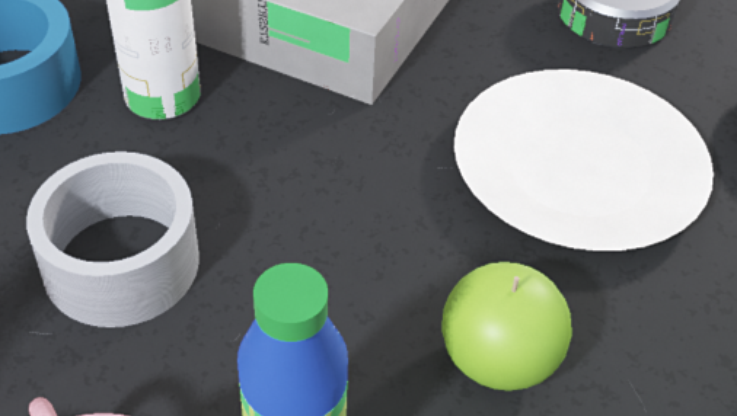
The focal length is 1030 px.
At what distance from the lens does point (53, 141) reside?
682 mm

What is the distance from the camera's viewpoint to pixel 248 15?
709 mm

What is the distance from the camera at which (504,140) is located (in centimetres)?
68.9

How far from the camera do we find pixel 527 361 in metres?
0.530

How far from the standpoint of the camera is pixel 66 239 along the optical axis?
62.0 cm

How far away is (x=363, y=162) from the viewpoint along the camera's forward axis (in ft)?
2.228

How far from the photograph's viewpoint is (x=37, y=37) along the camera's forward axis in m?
0.730

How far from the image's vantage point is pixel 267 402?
437mm

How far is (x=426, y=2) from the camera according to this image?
0.744 m
